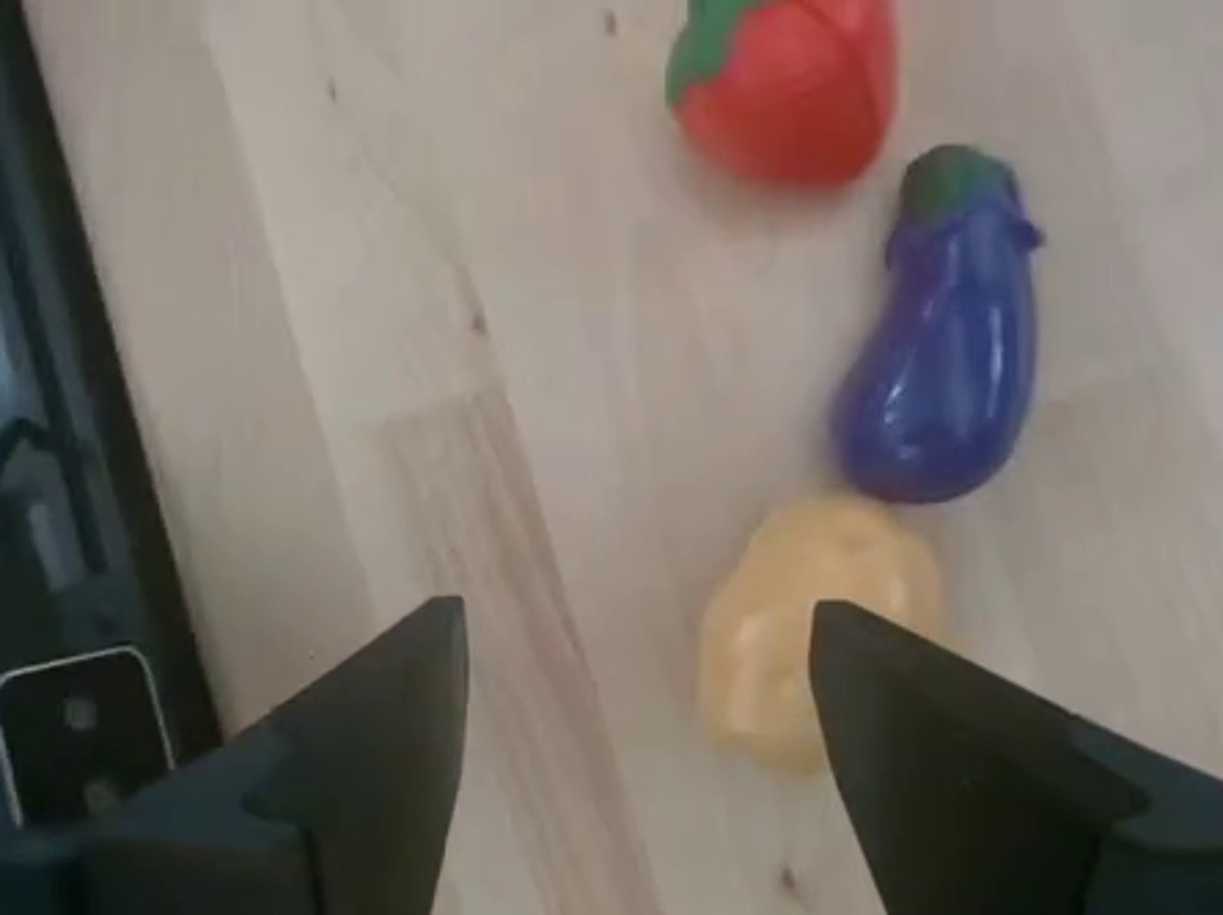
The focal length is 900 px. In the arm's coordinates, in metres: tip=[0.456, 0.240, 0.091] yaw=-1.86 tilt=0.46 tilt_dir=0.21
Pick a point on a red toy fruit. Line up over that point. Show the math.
Red toy fruit: at (781, 64)
Spot straight below the gripper: (709, 599)
Gap right in the picture ~ 0.015 m
Gap up in the picture ~ 0.096 m
Picture right, in the arm's axes = (cos(yaw), sin(yaw)) = (cos(-1.86), sin(-1.86)) = (-0.285, -0.958)
Picture up, in the arm's axes = (-sin(yaw), cos(yaw)) = (0.958, -0.285)
Move = gap right * picture right + gap up * picture up = 0.015 * (-0.285, -0.958) + 0.096 * (0.958, -0.285) = (0.088, -0.042) m
Goal = tip + move = (0.456, 0.240) + (0.088, -0.042) = (0.544, 0.198) m
Length of the move = sqrt(0.088**2 + (-0.042)**2) = 0.098 m
Lined up to begin with (within 0.02 m)? 0.098 >= 0.02, so no
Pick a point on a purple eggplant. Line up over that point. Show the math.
Purple eggplant: at (935, 397)
Spot straight below the gripper: (709, 599)
Gap right in the picture ~ 0.041 m
Gap up in the picture ~ 0.037 m
Picture right, in the arm's axes = (cos(yaw), sin(yaw)) = (cos(-1.86), sin(-1.86)) = (-0.285, -0.958)
Picture up, in the arm's axes = (-sin(yaw), cos(yaw)) = (0.958, -0.285)
Move = gap right * picture right + gap up * picture up = 0.041 * (-0.285, -0.958) + 0.037 * (0.958, -0.285) = (0.024, -0.050) m
Goal = tip + move = (0.456, 0.240) + (0.024, -0.050) = (0.480, 0.190) m
Length of the move = sqrt(0.024**2 + (-0.050)**2) = 0.055 m
Lined up to begin with (within 0.02 m)? 0.055 >= 0.02, so no
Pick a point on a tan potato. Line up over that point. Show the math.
Tan potato: at (831, 550)
Spot straight below the gripper: (709, 599)
Gap right in the picture ~ 0.023 m
Gap up in the picture ~ 0.010 m
Picture right, in the arm's axes = (cos(yaw), sin(yaw)) = (cos(-1.86), sin(-1.86)) = (-0.285, -0.958)
Picture up, in the arm's axes = (-sin(yaw), cos(yaw)) = (0.958, -0.285)
Move = gap right * picture right + gap up * picture up = 0.023 * (-0.285, -0.958) + 0.010 * (0.958, -0.285) = (0.003, -0.025) m
Goal = tip + move = (0.456, 0.240) + (0.003, -0.025) = (0.459, 0.215) m
Length of the move = sqrt(0.003**2 + (-0.025)**2) = 0.025 m
Lined up to begin with (within 0.02 m)? 0.025 >= 0.02, so no
